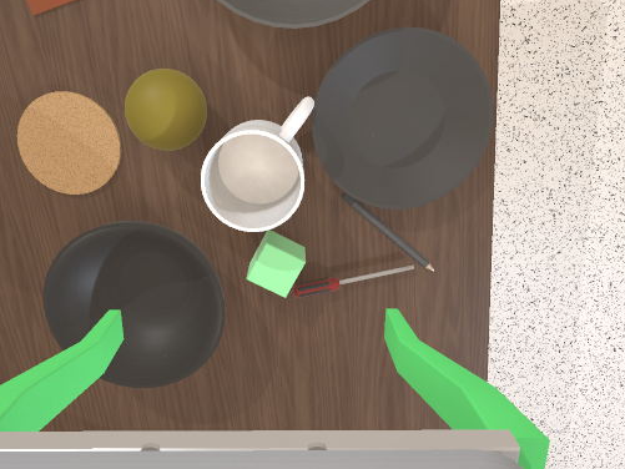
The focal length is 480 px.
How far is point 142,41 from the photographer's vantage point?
405 millimetres

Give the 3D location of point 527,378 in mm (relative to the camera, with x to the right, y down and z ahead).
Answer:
(540, 363, 1282)

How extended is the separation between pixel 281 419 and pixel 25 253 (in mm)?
318

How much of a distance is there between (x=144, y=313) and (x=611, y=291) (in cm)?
114.2

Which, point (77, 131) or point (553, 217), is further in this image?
point (553, 217)

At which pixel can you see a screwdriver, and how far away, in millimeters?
(336, 283), 472 millimeters

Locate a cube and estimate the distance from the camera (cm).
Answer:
(276, 263), 43.4 cm

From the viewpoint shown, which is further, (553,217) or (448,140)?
(553,217)

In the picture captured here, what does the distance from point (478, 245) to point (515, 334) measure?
2.841 feet

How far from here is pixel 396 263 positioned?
0.482 metres

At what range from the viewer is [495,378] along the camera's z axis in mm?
1279

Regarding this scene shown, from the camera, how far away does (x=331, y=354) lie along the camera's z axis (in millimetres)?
512

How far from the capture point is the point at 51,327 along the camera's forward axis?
42.0 cm

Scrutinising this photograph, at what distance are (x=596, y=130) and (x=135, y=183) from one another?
1.022m

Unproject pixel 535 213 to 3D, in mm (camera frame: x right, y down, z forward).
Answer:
(505, -48, 1140)

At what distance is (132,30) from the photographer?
1.319 feet

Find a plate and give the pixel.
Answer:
(402,117)

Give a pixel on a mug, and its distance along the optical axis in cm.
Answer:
(256, 172), 44.3 cm

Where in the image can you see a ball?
(165, 109)

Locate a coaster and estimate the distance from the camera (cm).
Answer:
(69, 142), 42.6 cm

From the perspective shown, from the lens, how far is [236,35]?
16.04 inches

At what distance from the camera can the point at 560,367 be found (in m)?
1.275
